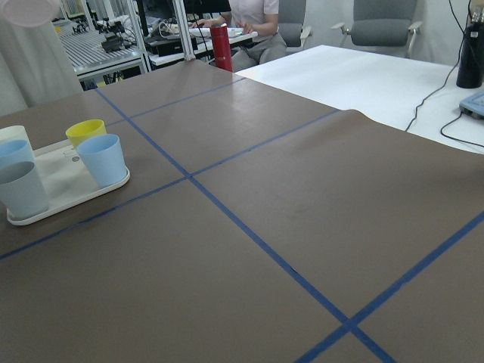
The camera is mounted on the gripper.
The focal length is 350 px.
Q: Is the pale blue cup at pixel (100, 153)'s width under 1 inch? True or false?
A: False.
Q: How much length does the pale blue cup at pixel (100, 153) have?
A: Around 3.9 inches.
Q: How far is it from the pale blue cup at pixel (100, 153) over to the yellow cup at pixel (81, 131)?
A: Around 6.6 inches.
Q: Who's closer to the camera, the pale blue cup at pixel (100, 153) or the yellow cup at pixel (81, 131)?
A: The pale blue cup.
